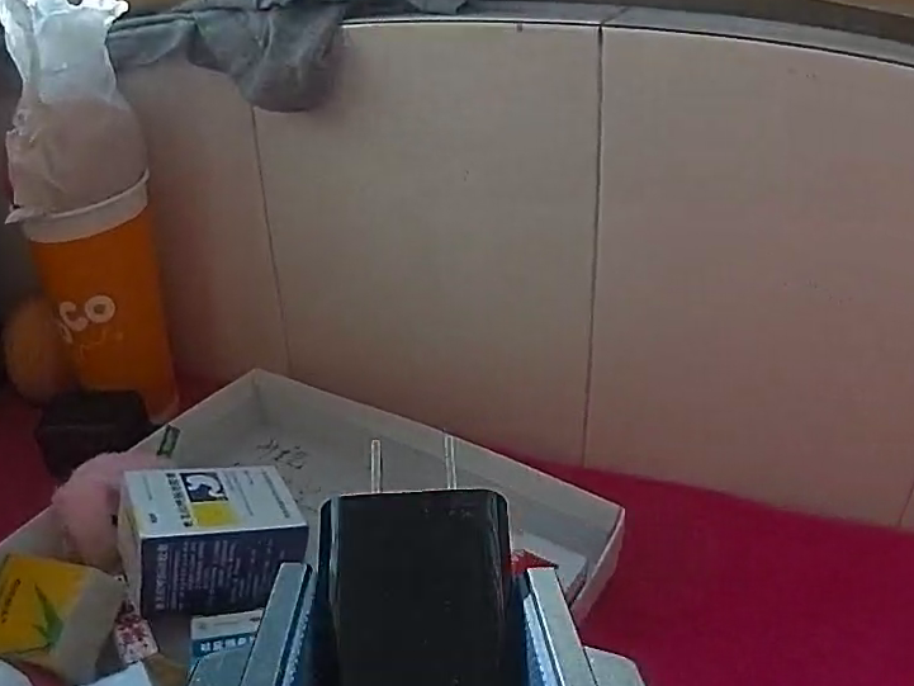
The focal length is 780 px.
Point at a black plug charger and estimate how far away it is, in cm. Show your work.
Pixel: (418, 642)
Endpoints: (317, 612), (512, 606)
Apparent size = √((512 - 317)² + (612 - 606)²) = 195 px
True size ≈ 2.9 cm
Distance = focal length · true size / apparent size = 780 · 2.9 / 195 = 11.6 cm
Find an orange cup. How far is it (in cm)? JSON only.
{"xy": [94, 259], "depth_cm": 42.0}
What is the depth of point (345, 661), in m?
0.11
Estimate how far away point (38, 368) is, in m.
0.50
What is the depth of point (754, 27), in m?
0.31
